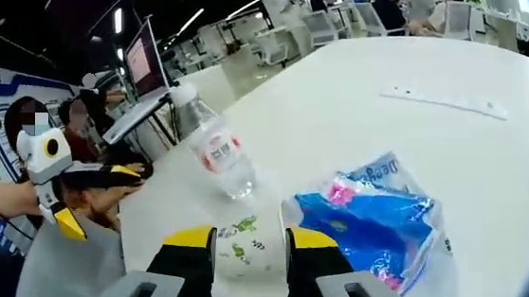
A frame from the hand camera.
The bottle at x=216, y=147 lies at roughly 24.1 cm from the camera.
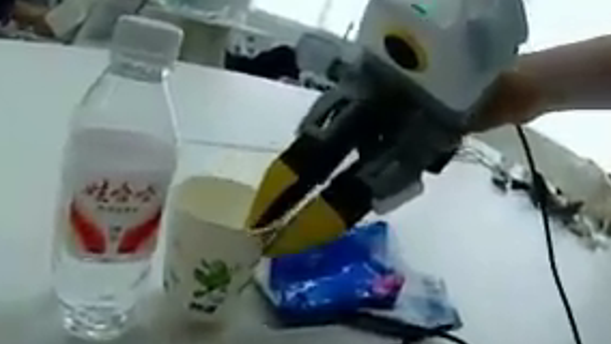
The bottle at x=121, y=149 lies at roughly 19.9 cm from the camera.
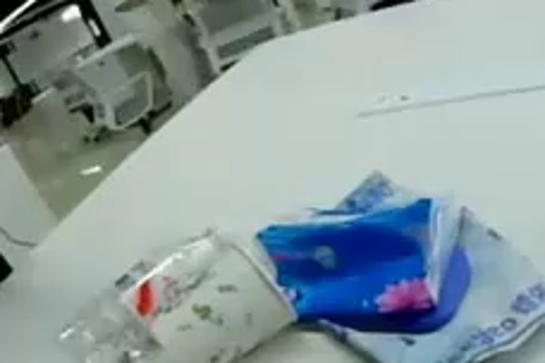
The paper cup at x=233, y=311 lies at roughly 31.4 cm from the camera.
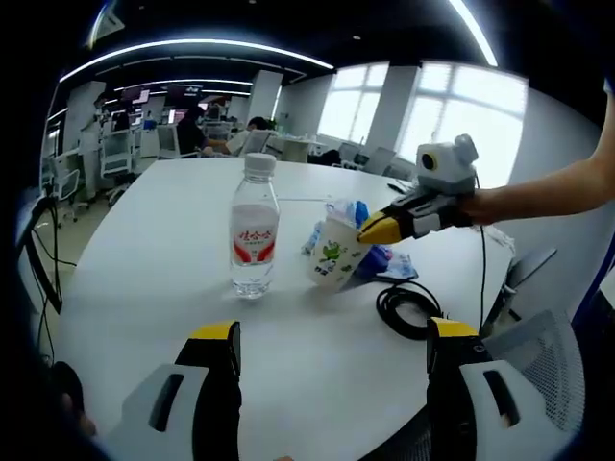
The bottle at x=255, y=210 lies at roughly 19.1 cm from the camera.
